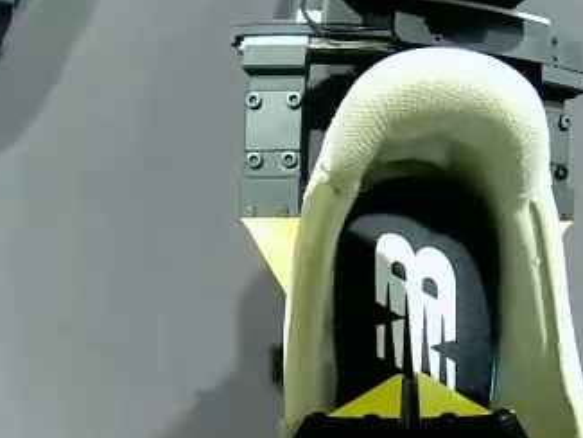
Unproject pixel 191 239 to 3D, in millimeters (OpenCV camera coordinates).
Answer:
(-52, 10, 191)

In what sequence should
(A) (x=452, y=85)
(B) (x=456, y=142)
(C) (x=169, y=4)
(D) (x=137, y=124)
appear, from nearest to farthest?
(A) (x=452, y=85), (B) (x=456, y=142), (D) (x=137, y=124), (C) (x=169, y=4)

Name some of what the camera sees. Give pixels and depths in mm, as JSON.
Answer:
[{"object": "black insole", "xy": [413, 284], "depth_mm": 121}]

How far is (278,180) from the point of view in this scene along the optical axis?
0.126m

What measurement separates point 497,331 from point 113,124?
23.5cm

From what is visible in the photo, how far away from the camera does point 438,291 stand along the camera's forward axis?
12.0cm

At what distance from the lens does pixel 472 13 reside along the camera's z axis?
10.5 centimetres

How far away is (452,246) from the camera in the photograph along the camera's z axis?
12.2 cm

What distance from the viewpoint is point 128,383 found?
18.3 centimetres

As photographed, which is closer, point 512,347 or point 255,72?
point 512,347

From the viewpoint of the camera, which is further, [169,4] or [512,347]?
[169,4]

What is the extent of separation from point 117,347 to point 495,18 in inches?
9.12

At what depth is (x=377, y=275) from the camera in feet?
0.399

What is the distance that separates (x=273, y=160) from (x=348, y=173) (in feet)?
0.170

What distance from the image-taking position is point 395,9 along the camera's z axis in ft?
0.364

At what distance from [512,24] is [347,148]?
88mm

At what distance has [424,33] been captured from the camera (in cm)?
10.8

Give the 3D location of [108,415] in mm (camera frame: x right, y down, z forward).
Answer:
(-116, 106, 183)
